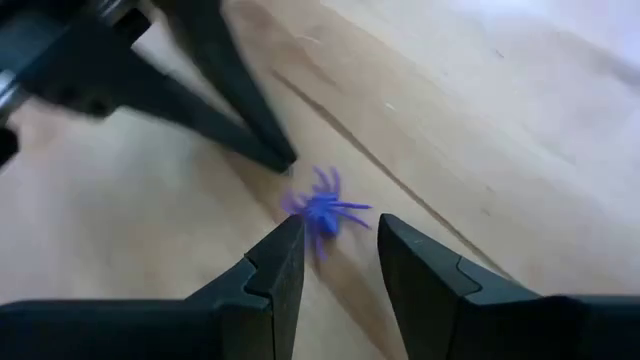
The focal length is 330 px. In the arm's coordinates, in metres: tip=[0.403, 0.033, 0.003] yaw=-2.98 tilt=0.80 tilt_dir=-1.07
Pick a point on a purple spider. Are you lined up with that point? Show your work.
Purple spider: at (323, 209)
Spot straight below the gripper: (357, 239)
Offset right in the picture ≈ -0.012 m
Offset up in the picture ≈ 0.012 m
Picture right, in the arm's axes = (cos(yaw), sin(yaw)) = (cos(-2.98), sin(-2.98)) = (-0.987, -0.161)
Picture up, in the arm's axes = (-sin(yaw), cos(yaw)) = (0.161, -0.987)
Move = offset right × picture right + offset up × picture up = -0.012 × (-0.987, -0.161) + 0.012 × (0.161, -0.987) = (0.014, -0.010) m
Goal = tip + move = (0.403, 0.033) + (0.014, -0.010) = (0.417, 0.023) m
Length of the move = √(0.014² + (-0.010)²) = 0.017 m
Lined up (within 0.02 m)? 0.017 < 0.02, so yes
